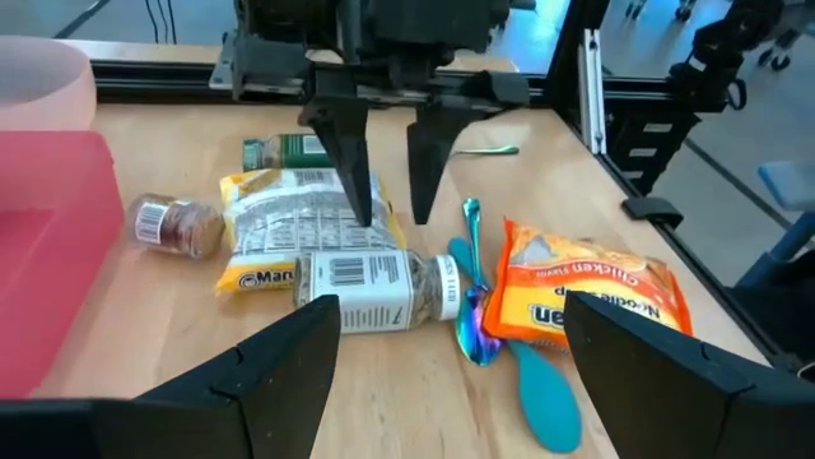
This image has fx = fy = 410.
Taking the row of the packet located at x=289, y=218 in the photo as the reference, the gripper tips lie below it.
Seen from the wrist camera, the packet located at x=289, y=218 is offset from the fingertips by 10 cm left.
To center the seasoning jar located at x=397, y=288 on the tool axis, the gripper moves 2 cm left and 7 cm down.
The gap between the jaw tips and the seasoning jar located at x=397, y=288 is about 15 cm.
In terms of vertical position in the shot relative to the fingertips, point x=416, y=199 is further up.
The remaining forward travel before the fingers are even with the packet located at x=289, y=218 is 18 cm.
